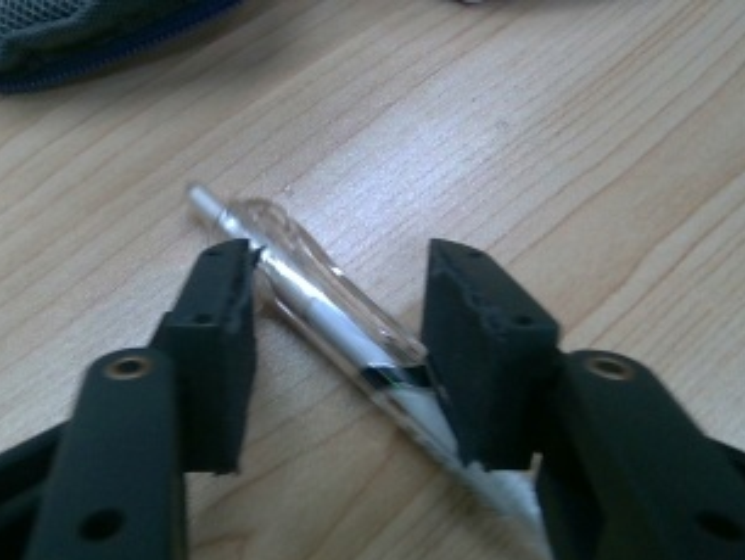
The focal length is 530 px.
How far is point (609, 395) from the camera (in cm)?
6.5
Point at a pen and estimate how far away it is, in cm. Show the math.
Pixel: (359, 334)
Edge pixels: (355, 381), (405, 329)
Span in the image = sqrt((405 - 355)**2 + (381 - 329)**2) = 72 px
Real span ~ 1.5 cm
Distance = focal length * real span / span in the image = 530 * 1.5 / 72 = 11.0 cm
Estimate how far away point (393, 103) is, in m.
0.131
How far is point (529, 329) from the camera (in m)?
0.070
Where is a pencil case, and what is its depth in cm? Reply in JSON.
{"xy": [18, 45], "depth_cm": 11.6}
